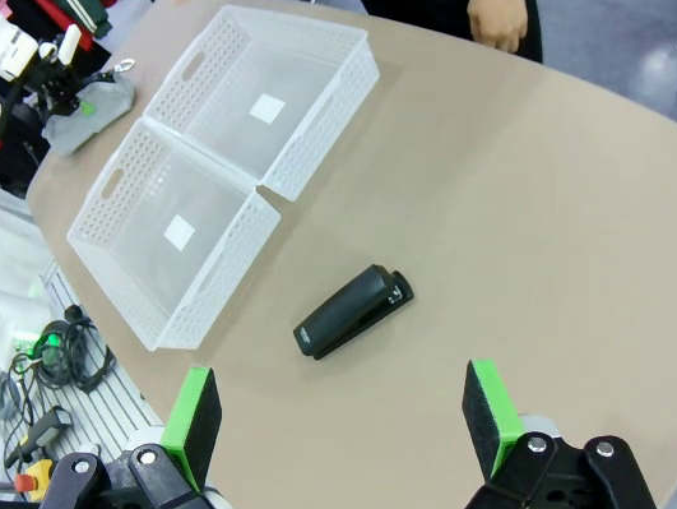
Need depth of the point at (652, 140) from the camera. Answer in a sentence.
I'd estimate 380mm.
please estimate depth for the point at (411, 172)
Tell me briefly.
Close to 486mm.
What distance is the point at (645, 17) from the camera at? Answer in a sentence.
I'd say 1300mm.
